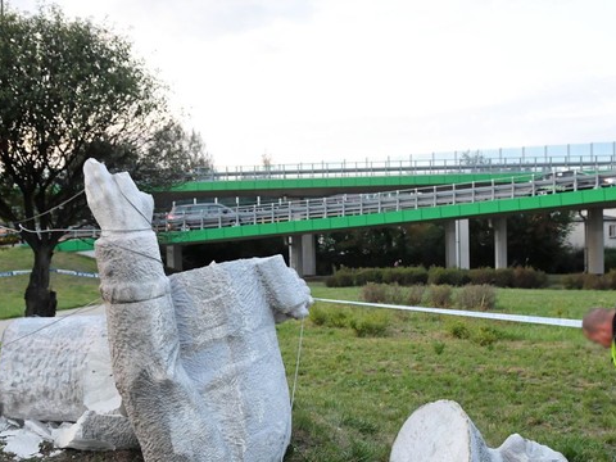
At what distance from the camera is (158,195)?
18.9 m

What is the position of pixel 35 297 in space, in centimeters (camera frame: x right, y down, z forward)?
(-562, 136, 1402)

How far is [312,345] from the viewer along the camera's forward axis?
1160cm

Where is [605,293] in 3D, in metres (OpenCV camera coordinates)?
(8.91, 1.87, 19.99)

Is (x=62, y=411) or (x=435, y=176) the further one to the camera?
(x=435, y=176)

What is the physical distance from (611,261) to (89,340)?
124 feet

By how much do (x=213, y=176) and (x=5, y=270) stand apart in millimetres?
13475

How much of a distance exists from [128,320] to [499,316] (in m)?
8.86

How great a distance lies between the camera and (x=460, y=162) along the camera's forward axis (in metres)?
42.8

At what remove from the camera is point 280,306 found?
5.10 m

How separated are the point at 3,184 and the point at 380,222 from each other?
18.6 metres

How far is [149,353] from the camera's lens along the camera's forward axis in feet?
13.7

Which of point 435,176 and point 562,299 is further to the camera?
point 435,176

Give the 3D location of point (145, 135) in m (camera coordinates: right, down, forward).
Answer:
(-3.87, -2.28, 16.17)

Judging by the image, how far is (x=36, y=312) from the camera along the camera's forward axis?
13945mm

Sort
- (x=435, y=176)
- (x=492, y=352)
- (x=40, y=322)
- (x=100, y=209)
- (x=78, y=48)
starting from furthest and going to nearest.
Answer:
1. (x=435, y=176)
2. (x=78, y=48)
3. (x=492, y=352)
4. (x=40, y=322)
5. (x=100, y=209)

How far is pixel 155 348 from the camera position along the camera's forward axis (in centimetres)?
418

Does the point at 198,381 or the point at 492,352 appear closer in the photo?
the point at 198,381

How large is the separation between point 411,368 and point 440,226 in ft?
103

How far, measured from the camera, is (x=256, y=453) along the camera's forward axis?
4576 millimetres

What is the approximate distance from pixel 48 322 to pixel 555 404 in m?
5.35

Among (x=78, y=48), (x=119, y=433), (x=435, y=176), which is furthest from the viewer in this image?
(x=435, y=176)

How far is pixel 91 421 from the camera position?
5.11 m
